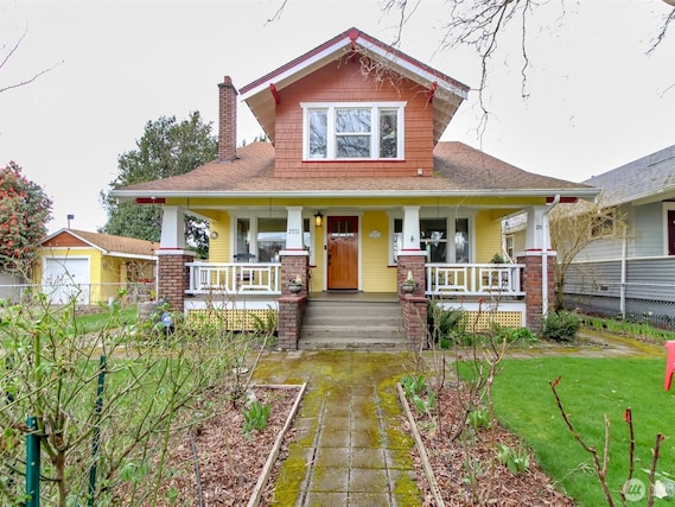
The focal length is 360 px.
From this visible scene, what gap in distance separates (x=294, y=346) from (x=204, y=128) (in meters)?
28.5

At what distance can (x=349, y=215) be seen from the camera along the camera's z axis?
1099 cm

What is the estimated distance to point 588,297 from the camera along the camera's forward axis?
513 inches

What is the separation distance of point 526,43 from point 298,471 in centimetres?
667

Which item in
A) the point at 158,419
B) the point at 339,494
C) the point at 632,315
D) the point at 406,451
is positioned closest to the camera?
the point at 158,419

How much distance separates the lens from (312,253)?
1098 cm

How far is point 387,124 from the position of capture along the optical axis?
9539mm

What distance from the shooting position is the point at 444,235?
10.9 metres

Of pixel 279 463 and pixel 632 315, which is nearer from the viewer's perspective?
pixel 279 463

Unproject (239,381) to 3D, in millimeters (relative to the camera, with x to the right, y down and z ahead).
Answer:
(-1166, 1523, 4381)

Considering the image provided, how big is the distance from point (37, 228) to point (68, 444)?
20.7 m

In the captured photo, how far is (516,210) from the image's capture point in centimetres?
972

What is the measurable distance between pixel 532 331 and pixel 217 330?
7077 millimetres

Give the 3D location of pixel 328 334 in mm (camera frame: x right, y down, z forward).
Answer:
(-200, 1759, 7953)

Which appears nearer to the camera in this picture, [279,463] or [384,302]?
[279,463]

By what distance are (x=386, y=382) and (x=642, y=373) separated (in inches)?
163

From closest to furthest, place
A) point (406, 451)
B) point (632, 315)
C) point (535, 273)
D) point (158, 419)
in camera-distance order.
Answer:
1. point (158, 419)
2. point (406, 451)
3. point (535, 273)
4. point (632, 315)

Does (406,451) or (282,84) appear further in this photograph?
(282,84)

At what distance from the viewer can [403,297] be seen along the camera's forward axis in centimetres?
787

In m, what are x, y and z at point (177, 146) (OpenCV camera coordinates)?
(-13.19, -8.82, 30.62)

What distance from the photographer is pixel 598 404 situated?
4.36m

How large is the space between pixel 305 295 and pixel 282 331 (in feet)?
4.30

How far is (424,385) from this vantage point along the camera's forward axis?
463 cm
